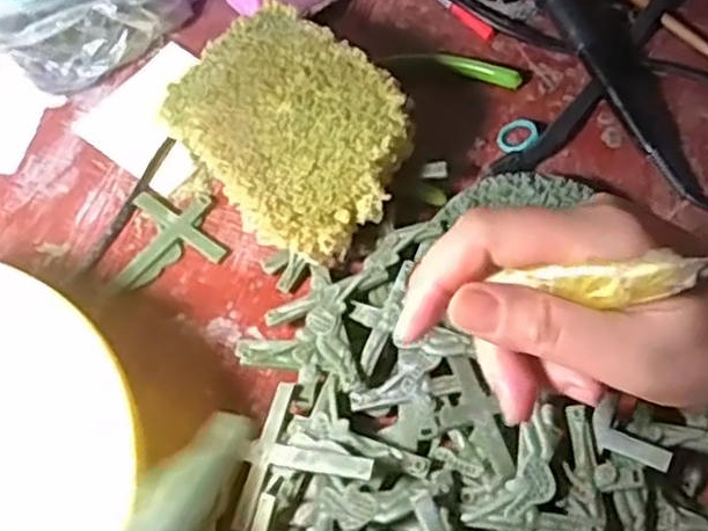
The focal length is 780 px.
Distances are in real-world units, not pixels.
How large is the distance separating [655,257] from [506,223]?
0.048 m

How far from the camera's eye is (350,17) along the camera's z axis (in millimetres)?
471

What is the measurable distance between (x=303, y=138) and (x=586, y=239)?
0.165m

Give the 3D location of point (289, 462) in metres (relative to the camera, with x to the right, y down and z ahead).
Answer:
(-0.025, 0.077, 0.327)

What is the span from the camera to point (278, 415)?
0.340 metres

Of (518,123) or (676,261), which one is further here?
(518,123)

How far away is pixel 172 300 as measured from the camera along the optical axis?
0.400 meters

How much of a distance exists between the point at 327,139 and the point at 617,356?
0.177 m

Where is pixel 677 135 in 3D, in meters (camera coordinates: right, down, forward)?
(0.172, -0.069, 0.397)

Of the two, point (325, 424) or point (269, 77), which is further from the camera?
point (269, 77)

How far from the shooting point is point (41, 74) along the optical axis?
1.486 ft

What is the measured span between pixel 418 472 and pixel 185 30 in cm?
31.0

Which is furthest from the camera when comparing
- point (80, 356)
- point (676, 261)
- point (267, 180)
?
point (267, 180)

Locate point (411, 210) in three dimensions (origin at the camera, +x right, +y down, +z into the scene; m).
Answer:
(0.030, -0.029, 0.402)

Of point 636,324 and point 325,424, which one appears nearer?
point 636,324

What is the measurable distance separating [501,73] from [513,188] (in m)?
0.087

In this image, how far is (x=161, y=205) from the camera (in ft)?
1.365

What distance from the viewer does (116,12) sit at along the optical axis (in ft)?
1.418

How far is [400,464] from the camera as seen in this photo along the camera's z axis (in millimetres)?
324

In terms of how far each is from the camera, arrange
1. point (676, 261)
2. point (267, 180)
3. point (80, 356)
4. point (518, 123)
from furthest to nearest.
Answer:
point (518, 123), point (267, 180), point (80, 356), point (676, 261)

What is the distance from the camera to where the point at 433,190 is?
1.308 ft

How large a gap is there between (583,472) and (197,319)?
194mm

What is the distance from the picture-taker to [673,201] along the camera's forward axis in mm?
380
